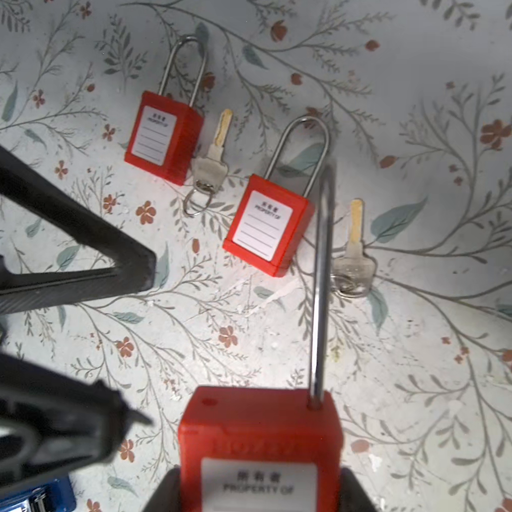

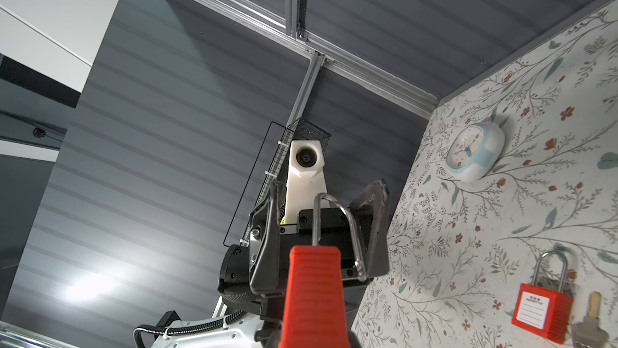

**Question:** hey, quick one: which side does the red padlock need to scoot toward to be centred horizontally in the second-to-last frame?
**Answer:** right

